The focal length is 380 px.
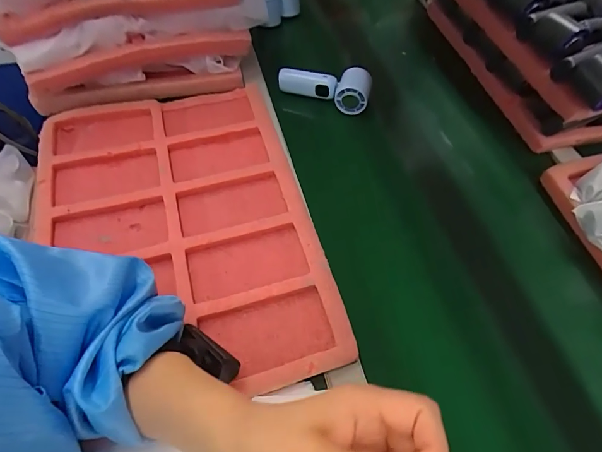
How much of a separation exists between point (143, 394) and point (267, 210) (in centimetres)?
26.8

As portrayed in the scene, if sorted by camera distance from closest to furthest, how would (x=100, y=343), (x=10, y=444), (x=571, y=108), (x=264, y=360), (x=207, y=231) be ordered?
(x=10, y=444) < (x=100, y=343) < (x=264, y=360) < (x=207, y=231) < (x=571, y=108)

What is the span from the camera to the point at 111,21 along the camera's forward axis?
0.510m

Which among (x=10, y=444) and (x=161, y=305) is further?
(x=161, y=305)

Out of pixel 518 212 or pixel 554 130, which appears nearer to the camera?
pixel 554 130

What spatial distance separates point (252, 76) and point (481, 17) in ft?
1.390

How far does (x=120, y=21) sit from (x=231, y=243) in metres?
0.346

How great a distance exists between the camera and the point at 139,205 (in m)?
0.497

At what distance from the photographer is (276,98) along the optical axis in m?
0.685

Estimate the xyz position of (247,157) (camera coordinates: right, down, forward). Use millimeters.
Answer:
(-77, -97, 536)

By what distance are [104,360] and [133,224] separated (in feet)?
0.778

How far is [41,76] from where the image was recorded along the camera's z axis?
1.734 ft

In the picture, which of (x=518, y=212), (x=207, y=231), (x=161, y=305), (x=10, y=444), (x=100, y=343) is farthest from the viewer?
(x=518, y=212)

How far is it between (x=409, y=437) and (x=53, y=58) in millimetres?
624

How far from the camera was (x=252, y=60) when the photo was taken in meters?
0.614

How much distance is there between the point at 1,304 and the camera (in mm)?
237

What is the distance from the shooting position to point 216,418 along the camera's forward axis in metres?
0.244

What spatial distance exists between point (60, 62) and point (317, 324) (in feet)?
1.653

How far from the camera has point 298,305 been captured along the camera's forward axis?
17.06 inches

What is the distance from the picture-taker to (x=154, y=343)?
0.304 metres

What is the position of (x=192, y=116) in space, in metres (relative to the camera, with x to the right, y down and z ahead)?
(-0.170, -0.171, 0.588)

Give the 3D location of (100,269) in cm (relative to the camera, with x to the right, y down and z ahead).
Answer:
(-17.5, 3.8, 32.9)

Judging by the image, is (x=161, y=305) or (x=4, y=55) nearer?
(x=161, y=305)
